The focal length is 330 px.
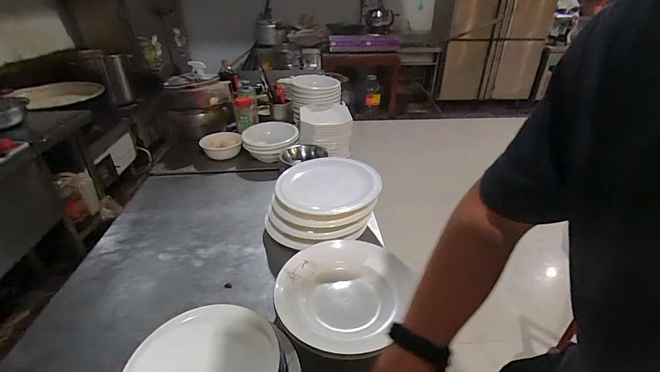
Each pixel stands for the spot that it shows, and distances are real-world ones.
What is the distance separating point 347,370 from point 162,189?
940 mm

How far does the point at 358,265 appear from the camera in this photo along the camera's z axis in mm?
805

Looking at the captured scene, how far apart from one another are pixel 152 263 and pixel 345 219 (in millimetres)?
516

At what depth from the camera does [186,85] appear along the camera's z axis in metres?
1.501

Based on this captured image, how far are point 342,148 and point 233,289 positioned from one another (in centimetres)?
73.6

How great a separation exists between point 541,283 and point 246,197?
4.628ft

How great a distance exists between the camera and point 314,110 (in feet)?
5.229

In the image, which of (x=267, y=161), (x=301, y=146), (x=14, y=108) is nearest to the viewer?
(x=301, y=146)

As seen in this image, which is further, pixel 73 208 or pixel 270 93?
pixel 73 208

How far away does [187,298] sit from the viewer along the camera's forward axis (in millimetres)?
773

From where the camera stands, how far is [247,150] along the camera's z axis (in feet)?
4.542

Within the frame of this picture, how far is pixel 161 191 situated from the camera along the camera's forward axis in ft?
3.931

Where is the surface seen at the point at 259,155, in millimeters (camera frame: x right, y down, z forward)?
(-287, -125, 1366)

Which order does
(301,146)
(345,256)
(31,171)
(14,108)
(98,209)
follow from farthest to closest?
(98,209), (14,108), (31,171), (301,146), (345,256)

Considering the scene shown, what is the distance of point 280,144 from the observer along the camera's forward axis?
1299 mm

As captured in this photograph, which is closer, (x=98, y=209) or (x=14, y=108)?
(x=14, y=108)

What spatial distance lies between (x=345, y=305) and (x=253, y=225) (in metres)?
0.423

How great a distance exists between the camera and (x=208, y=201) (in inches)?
45.77

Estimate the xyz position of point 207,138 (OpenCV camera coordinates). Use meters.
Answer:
(-0.506, -0.194, 1.378)

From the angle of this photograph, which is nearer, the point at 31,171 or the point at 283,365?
the point at 283,365

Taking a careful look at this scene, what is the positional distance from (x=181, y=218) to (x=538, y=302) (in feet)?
5.214

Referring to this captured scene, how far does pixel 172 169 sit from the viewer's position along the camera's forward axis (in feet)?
4.382

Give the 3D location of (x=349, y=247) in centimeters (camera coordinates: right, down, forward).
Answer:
(4.8, 15.2, 82.7)
